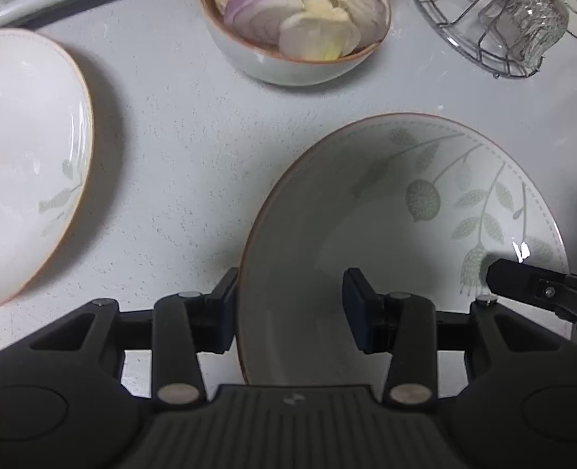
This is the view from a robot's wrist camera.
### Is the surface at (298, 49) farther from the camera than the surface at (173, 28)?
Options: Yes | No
No

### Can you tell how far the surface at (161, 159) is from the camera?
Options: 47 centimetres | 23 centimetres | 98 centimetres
23 centimetres

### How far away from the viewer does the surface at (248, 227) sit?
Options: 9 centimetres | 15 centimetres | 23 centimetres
23 centimetres

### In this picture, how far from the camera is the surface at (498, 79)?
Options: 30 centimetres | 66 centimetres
30 centimetres

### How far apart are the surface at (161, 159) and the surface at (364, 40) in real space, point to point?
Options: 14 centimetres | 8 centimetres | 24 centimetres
14 centimetres

